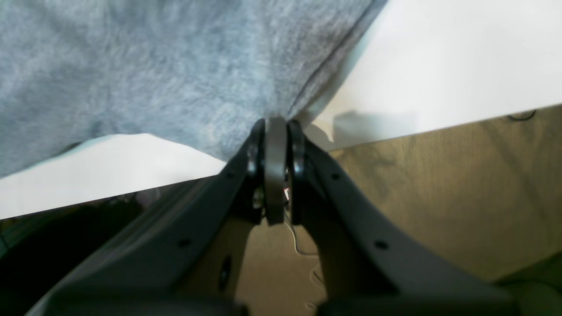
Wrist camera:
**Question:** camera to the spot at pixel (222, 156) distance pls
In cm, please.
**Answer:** It's 13.7 cm away.

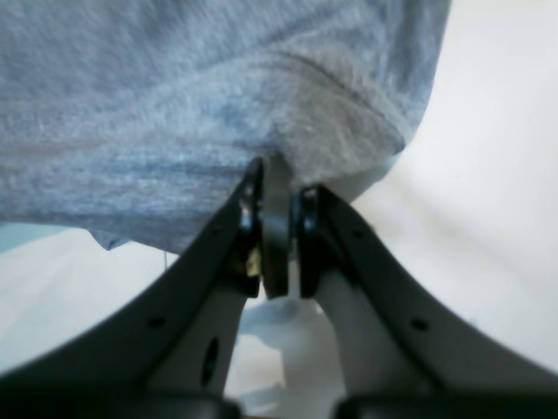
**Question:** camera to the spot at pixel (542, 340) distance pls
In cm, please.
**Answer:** It's 19.5 cm away.

